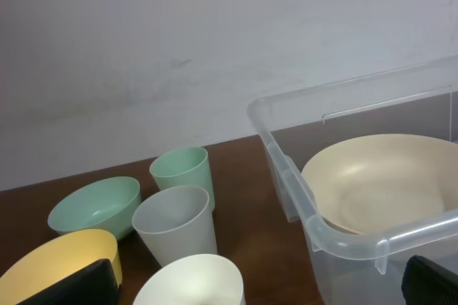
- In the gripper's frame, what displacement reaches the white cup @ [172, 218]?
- Left: 10.0 cm, then down: 12.4 cm, then forward: 20.3 cm.
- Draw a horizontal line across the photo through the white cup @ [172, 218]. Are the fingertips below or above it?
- Below.
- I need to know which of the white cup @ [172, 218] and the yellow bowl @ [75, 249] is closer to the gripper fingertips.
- The white cup.
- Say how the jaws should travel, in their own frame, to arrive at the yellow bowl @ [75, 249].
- Left: 21.4 cm, then down: 16.1 cm, then forward: 19.2 cm.
